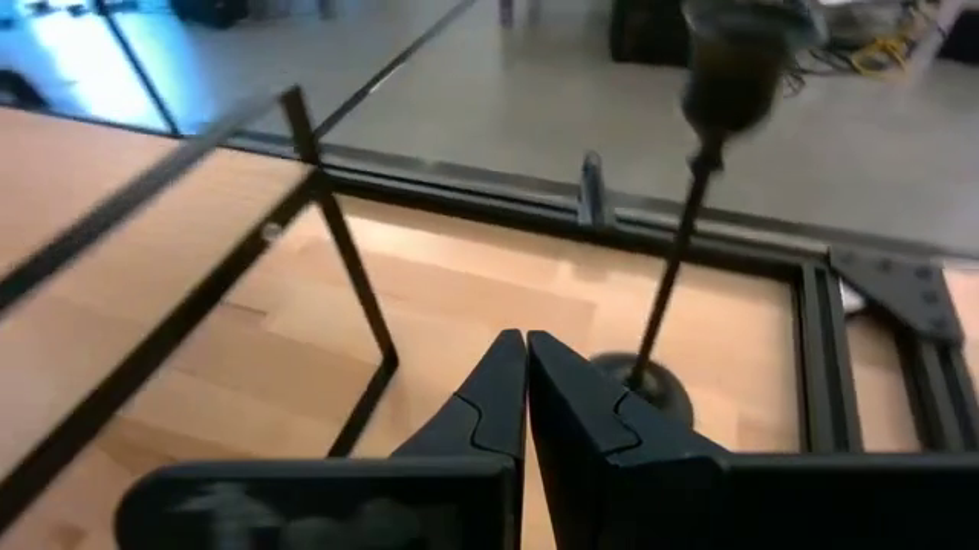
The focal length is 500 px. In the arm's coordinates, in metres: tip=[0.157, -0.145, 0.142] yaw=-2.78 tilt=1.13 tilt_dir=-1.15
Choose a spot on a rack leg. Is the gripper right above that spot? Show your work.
Rack leg: pixel (352, 262)
Where the gripper would land: below the picture
Gap right in the picture ≈ -0.084 m
Gap up in the picture ≈ 0.107 m
Picture right, in the arm's axes = (cos(yaw), sin(yaw)) = (cos(-2.78), sin(-2.78)) = (-0.935, -0.354)
Picture up, in the arm's axes = (-sin(yaw), cos(yaw)) = (0.354, -0.935)
Move = gap right × picture right + gap up × picture up = -0.084 × (-0.935, -0.354) + 0.107 × (0.354, -0.935) = (0.116, -0.070) m
New position = tip + move = (0.157, -0.145) + (0.116, -0.070) = (0.273, -0.215) m
Distance to move = √(0.116² + (-0.070)²) = 0.135 m
Lined up (within 0.02 m)? 0.135 ≥ 0.02, so no
